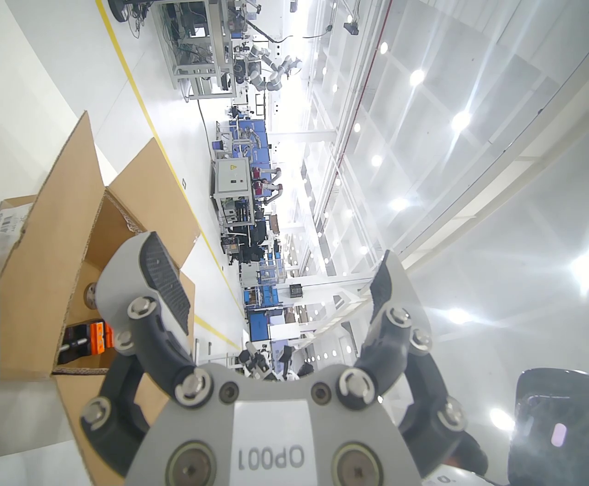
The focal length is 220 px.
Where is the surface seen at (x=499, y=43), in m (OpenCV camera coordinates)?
(2.680, -2.385, 2.288)

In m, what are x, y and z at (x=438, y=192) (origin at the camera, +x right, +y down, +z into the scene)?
(2.651, -0.790, 3.577)

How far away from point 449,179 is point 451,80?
1.458 meters

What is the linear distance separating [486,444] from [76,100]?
5891 millimetres

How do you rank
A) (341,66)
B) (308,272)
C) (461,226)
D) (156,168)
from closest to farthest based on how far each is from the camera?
1. (156,168)
2. (461,226)
3. (341,66)
4. (308,272)

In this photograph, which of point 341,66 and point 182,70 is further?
point 341,66

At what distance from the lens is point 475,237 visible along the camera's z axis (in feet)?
9.974

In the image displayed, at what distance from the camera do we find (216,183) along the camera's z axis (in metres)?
4.657

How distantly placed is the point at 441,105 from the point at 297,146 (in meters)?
4.486

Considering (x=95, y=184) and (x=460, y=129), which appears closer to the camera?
(x=95, y=184)

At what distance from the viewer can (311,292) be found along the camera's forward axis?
662.2 cm

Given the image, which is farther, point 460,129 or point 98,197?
point 460,129

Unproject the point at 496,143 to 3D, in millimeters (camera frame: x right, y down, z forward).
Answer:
(2782, -1229, 2610)

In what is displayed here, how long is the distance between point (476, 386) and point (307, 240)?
529.6 cm

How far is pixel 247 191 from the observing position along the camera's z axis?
4680mm

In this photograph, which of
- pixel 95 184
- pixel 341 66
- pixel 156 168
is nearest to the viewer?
pixel 95 184

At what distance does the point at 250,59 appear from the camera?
11.341 feet

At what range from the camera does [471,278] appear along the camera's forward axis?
3.070 meters

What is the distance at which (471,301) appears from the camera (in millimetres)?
3078

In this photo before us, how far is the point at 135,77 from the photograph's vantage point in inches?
73.53

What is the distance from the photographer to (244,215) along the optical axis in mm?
5198

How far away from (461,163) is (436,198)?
26.29 inches

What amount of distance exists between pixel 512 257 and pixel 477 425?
2599mm
